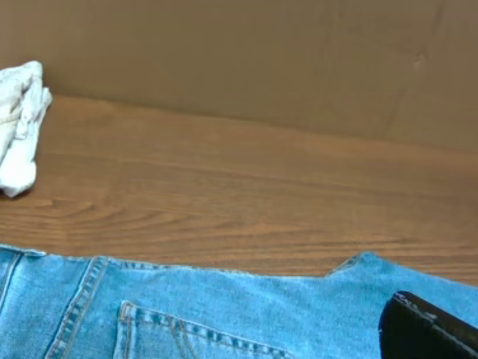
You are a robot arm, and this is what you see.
(1) Suppose you drive the end effector forward by 200 mm. Would you still come up short of the pocket at [176, 354]?
Solution: no
(2) For the TCP to reach the jeans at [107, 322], what translation is needed in the TCP frame?
Solution: left by 56 mm, down by 149 mm, forward by 131 mm
(3) left/right + up/down from the gripper's centerline to the pocket at [176, 354]
Solution: left by 9 mm, down by 158 mm
